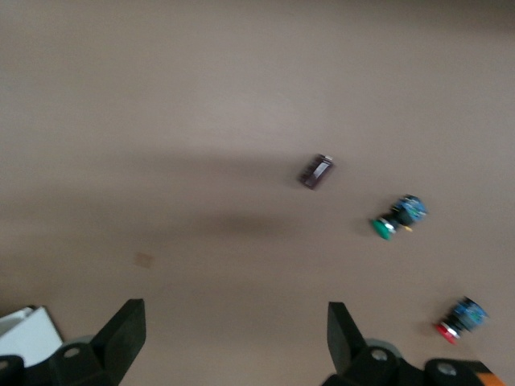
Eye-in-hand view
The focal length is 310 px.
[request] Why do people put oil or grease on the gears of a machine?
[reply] Oil or grease cuts friction between the gears, so they wear more slowly and run more smoothly.
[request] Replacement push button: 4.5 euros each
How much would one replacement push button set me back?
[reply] One replacement push button costs 4.5 euros.
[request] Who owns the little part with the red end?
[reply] I can't tell who owns it from a photo.
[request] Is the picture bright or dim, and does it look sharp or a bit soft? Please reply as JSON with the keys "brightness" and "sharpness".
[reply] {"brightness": "dim", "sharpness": "a bit soft"}
[request] How far the fingers are from the small dark component near (317, 171)? In centimeters, please.
[reply] About 33.7 cm.
[request] Looking at this frame, should the TCP go left to align with the spot near (396, 219)?
[reply] Nope.
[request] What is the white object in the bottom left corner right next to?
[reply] It is right next to the black gripper finger on the left.
